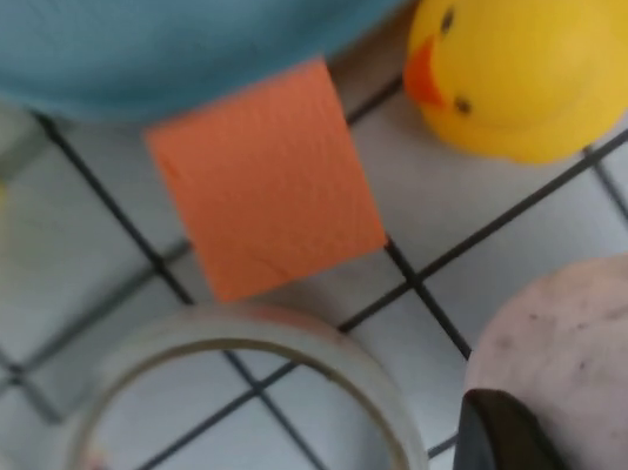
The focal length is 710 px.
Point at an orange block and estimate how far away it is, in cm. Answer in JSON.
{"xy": [269, 181], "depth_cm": 14.3}
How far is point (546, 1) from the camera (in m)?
0.14
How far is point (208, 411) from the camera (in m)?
0.19
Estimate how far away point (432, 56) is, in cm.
15.1
